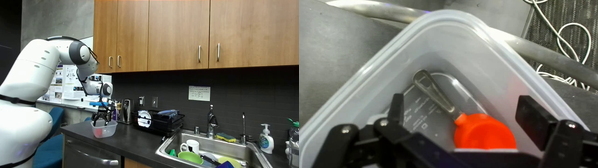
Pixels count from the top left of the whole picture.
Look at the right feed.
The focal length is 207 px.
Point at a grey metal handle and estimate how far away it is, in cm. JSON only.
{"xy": [436, 94], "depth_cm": 21.8}
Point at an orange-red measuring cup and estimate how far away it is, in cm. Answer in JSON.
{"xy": [485, 133], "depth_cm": 19.7}
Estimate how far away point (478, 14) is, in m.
1.089
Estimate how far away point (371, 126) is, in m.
0.117
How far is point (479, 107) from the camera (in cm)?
22.2
